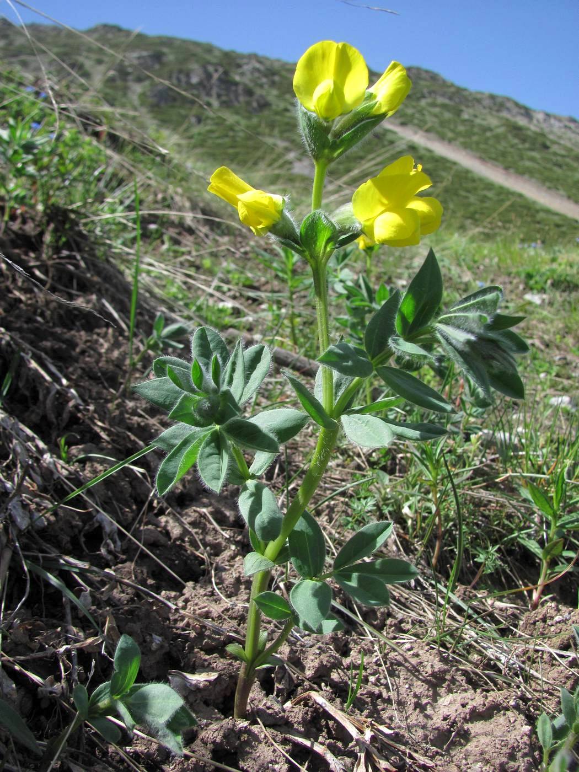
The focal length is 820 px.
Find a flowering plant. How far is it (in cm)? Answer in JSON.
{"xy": [339, 360], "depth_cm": 23.2}
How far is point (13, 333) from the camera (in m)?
0.394
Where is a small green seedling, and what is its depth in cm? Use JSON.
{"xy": [128, 706], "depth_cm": 24.9}
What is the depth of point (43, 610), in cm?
30.3
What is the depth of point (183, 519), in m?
0.361
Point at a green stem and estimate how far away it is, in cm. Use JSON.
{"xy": [543, 571], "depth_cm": 34.4}
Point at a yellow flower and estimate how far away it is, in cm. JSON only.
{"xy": [397, 205], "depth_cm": 24.3}
